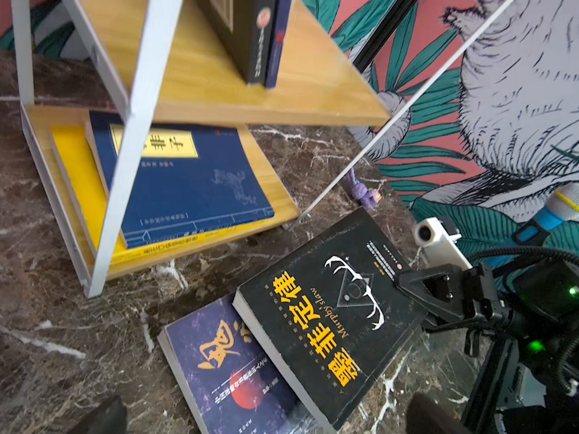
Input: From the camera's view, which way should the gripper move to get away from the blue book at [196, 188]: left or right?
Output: right
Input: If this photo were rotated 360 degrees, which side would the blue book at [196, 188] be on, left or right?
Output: left
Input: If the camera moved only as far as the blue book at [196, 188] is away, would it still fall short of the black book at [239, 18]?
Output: no
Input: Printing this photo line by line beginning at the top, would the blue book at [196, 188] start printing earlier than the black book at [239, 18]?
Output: no
